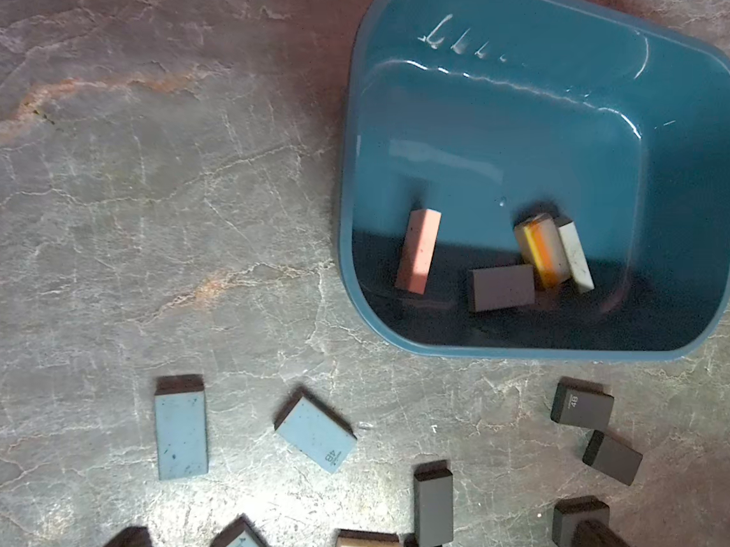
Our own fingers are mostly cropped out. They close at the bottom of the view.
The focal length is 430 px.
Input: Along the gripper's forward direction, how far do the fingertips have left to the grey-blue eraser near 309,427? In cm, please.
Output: 12.9 cm.
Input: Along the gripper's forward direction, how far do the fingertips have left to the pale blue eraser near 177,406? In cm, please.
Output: 11.7 cm.
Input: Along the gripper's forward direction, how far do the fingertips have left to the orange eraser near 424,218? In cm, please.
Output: 16.8 cm.
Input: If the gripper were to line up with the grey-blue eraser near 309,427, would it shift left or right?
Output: Left.
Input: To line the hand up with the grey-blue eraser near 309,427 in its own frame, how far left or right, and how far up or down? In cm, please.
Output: 3.0 cm to the left and 8.6 cm down.
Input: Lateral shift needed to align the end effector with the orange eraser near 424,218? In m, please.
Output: 0.034 m to the right.
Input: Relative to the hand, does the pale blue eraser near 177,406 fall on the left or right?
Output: Left.
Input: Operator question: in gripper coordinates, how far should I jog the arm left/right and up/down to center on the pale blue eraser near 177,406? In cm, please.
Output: 9.7 cm to the left and 6.0 cm down.
